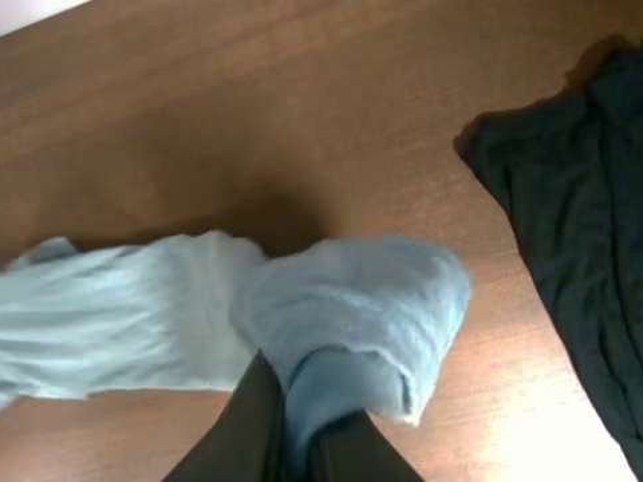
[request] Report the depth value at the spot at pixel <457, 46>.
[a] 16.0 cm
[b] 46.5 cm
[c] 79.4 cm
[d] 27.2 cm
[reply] [b] 46.5 cm
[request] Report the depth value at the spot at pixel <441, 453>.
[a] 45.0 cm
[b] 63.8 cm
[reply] [a] 45.0 cm
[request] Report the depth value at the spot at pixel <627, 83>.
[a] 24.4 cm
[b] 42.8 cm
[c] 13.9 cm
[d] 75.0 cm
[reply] [b] 42.8 cm
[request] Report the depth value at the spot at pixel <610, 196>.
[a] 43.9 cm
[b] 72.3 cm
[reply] [a] 43.9 cm
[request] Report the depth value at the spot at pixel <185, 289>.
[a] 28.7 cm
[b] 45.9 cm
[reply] [b] 45.9 cm
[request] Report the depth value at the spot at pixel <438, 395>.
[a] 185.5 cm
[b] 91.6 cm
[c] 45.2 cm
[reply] [c] 45.2 cm
